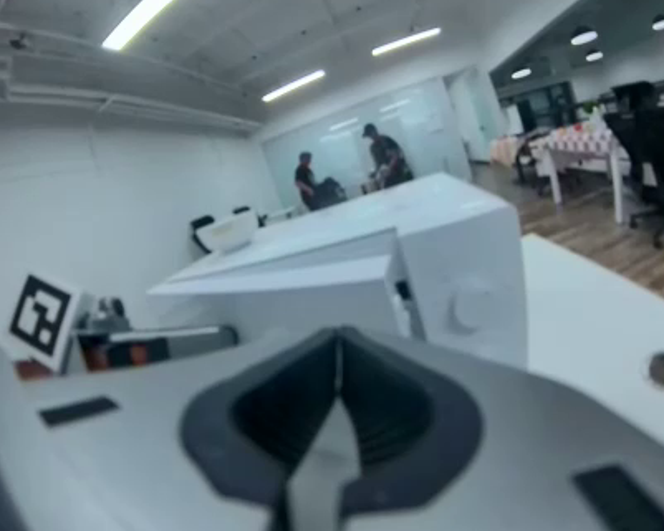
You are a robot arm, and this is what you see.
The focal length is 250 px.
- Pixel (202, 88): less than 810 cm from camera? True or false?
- true
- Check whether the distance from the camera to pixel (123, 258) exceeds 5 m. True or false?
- false
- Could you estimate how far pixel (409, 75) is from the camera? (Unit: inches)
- 156.6 in, roughly.
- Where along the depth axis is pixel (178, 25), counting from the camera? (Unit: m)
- 2.115 m or so.
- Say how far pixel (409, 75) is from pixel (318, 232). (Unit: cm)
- Around 549.2 cm.
